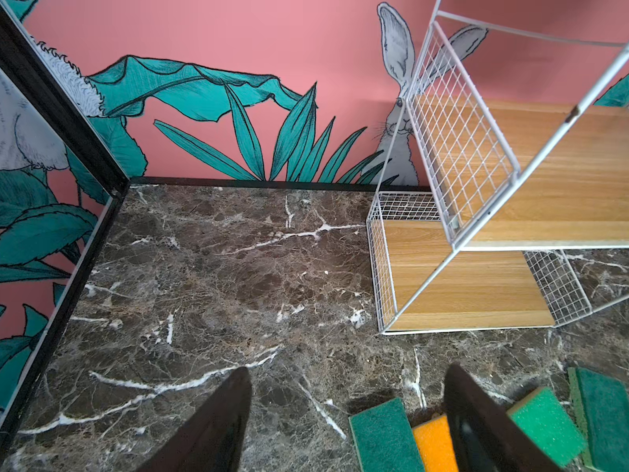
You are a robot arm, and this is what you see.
between the orange sponge at (430, 433) and the drawn rabbit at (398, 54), the one closer to the fingertips is the orange sponge.
In this photo, the way the table green sponge at (537, 413) must go, left or right, to reach the orange sponge at (430, 433) is left.
For the table green sponge at (537, 413) versus the drawn rabbit in the camera frame, the vertical direction is down.
